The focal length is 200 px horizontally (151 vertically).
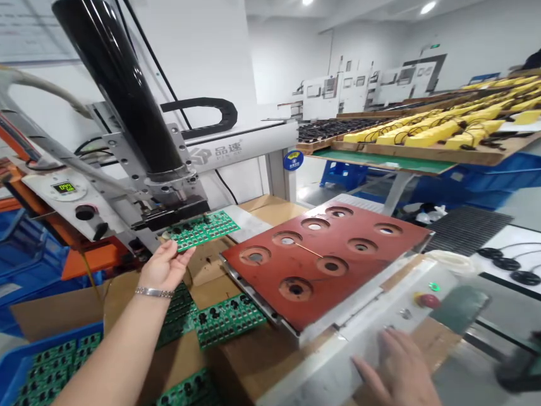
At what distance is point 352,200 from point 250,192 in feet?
3.489

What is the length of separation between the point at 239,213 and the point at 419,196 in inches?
75.17

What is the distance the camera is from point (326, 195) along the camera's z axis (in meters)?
2.314

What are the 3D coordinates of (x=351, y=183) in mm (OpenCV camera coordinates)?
(842, -269, 2324)

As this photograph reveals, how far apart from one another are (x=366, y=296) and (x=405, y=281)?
11.9cm

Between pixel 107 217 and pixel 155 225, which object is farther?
pixel 107 217

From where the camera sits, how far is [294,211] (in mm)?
685

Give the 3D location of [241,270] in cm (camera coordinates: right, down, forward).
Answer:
(-5.1, 15.5, 33.5)

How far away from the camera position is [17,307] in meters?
0.606

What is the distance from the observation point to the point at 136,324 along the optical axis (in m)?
0.232

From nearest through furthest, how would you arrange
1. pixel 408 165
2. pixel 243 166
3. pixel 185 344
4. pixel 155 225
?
pixel 155 225, pixel 185 344, pixel 243 166, pixel 408 165

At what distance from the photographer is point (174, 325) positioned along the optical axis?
0.443 meters

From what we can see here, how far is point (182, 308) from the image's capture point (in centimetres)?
47.5

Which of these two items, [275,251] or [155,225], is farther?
[275,251]

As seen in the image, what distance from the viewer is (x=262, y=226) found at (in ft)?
1.920

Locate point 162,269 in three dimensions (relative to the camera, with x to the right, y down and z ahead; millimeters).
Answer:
(-173, 142, 287)

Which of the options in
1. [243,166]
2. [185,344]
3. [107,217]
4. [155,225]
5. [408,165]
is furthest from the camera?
[408,165]

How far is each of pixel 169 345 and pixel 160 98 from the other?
0.784 m

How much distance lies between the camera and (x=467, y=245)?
76.8cm

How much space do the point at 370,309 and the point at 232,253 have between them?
0.270m

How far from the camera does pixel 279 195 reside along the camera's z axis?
2.525ft

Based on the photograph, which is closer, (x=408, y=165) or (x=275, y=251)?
(x=275, y=251)

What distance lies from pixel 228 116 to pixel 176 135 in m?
0.244
